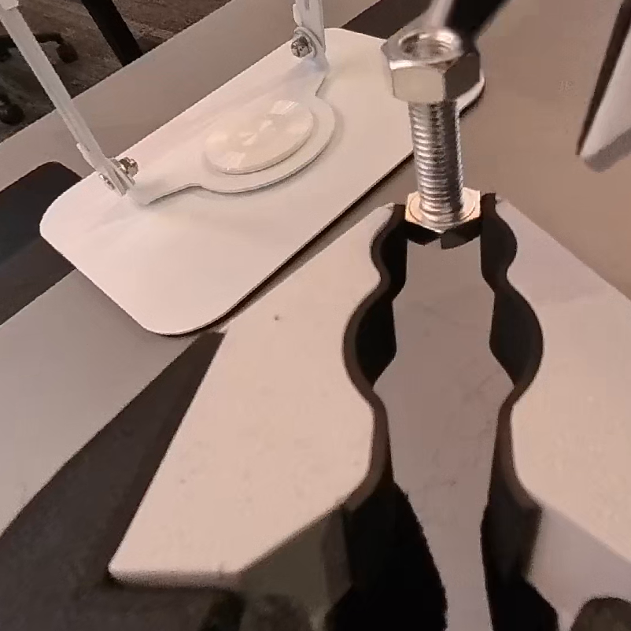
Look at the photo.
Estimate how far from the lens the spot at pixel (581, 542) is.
Approximately 6.3 cm.
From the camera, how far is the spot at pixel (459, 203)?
I'd say 12.9 cm.
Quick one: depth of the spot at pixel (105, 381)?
About 29.4 cm from the camera.
